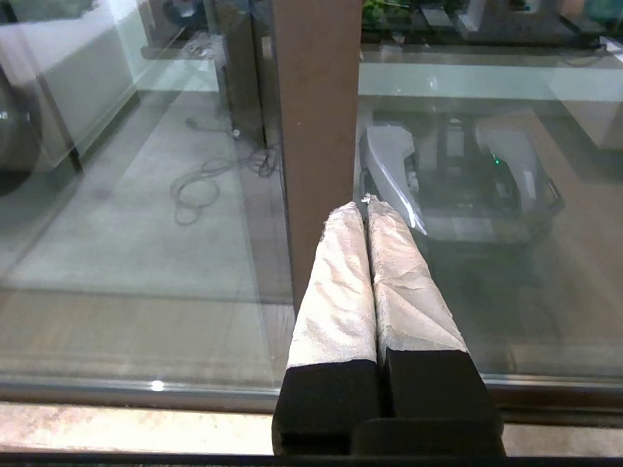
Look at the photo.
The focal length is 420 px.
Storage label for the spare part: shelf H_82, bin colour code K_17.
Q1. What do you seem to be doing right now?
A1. I seem to be holding my closed gripper up near a framed glass door or window, perhaps to slide it.

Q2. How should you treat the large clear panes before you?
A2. Touch them gently and avoid knocking them hard, since glass can crack.

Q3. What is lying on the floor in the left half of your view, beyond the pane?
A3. It is a loosely coiled thin cable.

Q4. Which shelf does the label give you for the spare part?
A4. The label gives shelf H_82.

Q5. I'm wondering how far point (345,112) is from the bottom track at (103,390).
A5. 852 mm

